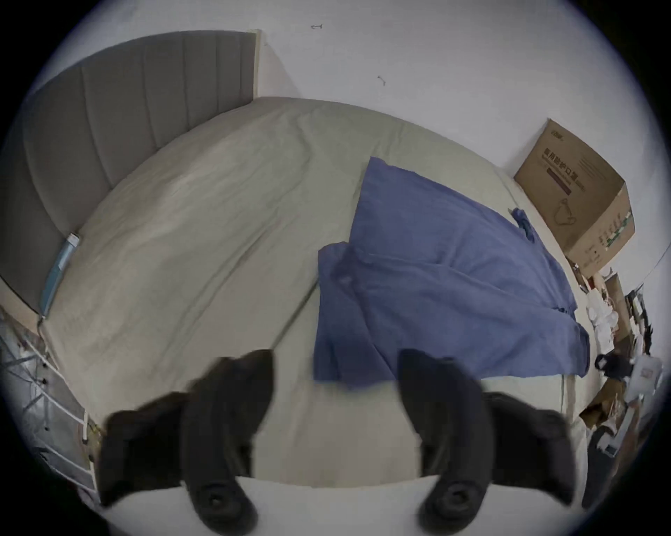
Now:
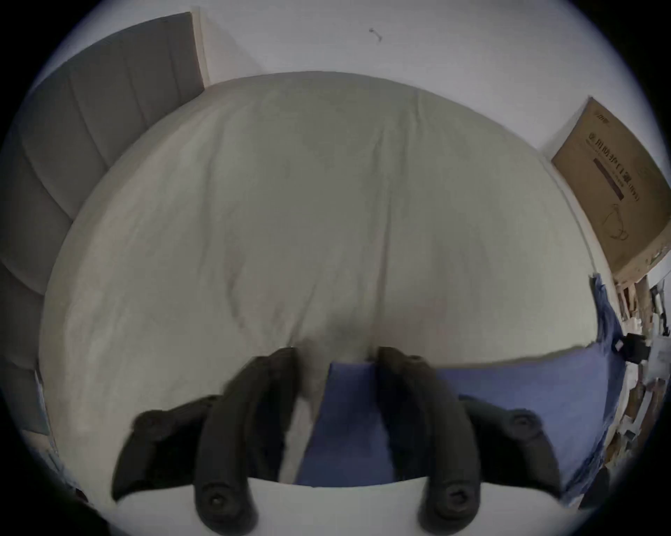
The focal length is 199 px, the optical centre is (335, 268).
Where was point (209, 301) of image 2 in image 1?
[322, 171]
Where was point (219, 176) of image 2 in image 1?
[311, 142]
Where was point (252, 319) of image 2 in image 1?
[341, 176]
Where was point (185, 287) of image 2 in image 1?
[308, 166]
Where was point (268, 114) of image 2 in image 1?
[324, 124]
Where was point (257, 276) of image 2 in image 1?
[340, 168]
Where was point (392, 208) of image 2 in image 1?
[386, 164]
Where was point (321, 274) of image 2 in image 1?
[363, 172]
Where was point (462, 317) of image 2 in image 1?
[414, 193]
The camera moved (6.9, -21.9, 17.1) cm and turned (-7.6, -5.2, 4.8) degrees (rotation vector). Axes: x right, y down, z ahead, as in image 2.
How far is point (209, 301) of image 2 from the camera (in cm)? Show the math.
Match in image 1: (322, 171)
Lens distortion: too large to triangulate
Depth by eye ~ 10.9 cm
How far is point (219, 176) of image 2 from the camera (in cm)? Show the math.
Match in image 1: (311, 142)
Lens distortion: too large to triangulate
Depth by eye ~ 15.7 cm
